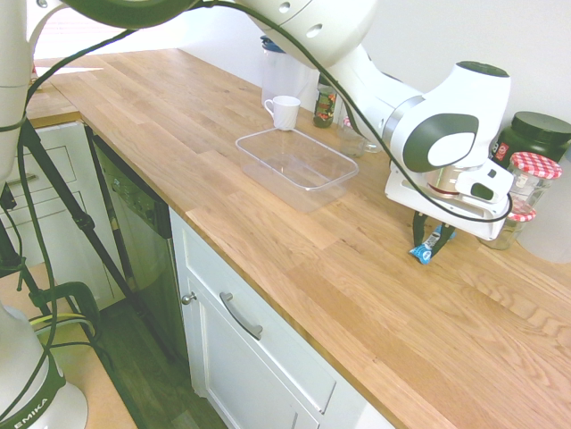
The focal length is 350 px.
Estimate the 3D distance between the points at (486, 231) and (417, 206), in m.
0.11
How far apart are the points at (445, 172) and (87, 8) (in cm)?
48.1
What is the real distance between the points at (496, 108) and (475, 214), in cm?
17.0
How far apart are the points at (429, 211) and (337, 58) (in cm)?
36.7
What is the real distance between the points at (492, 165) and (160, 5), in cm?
51.3
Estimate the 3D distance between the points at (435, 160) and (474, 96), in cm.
8.9
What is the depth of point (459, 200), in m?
0.56
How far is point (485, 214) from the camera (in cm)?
53.8
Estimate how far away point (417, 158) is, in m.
0.44
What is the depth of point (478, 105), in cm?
44.0
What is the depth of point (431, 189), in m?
0.58
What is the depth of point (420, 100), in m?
0.45
